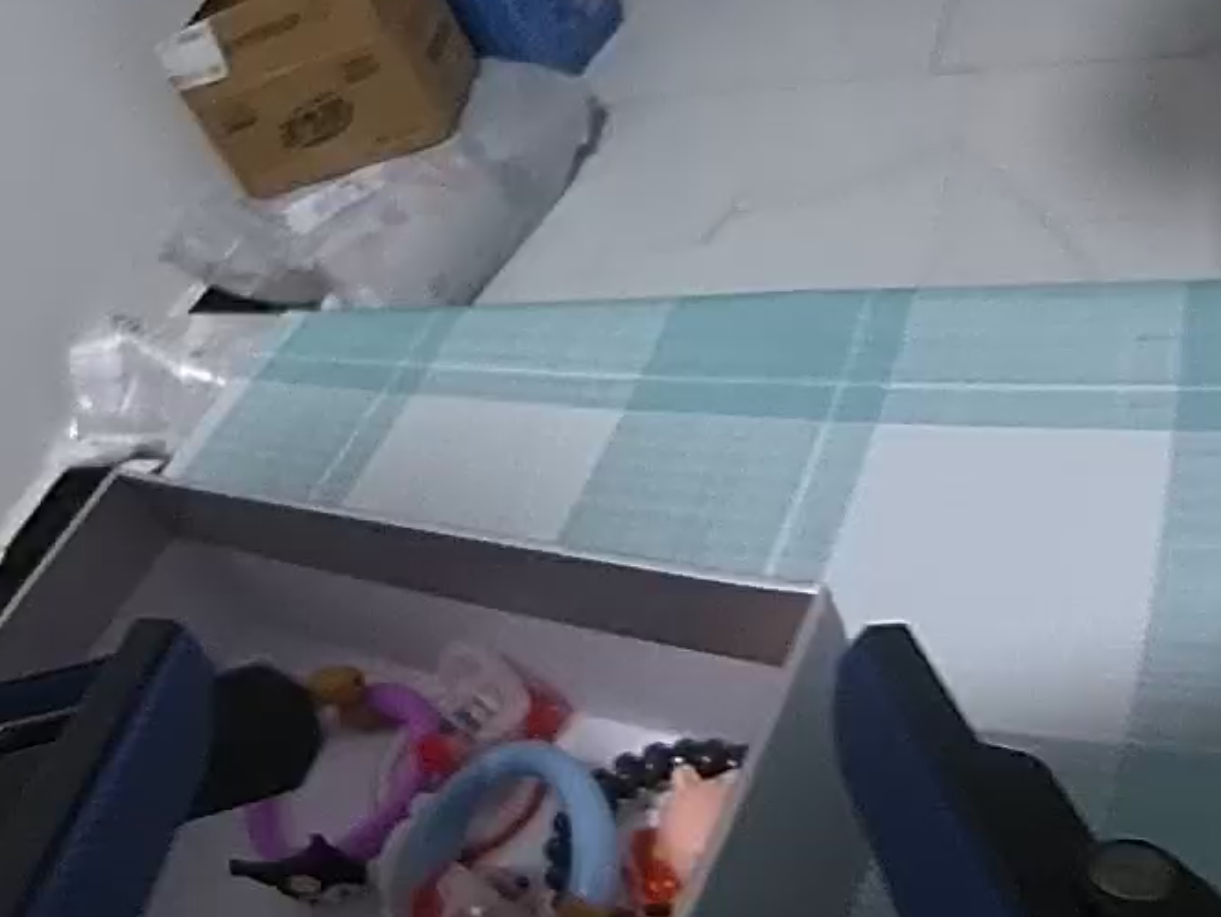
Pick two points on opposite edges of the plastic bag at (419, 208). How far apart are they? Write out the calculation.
True span ≈ 43.1 cm
Endpoints: (241, 296), (596, 123)
Apparent span = √((596 - 241)² + (296 - 123)²) = 395 px
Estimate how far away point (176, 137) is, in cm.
124.5
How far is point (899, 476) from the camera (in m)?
0.243
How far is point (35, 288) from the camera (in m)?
1.109
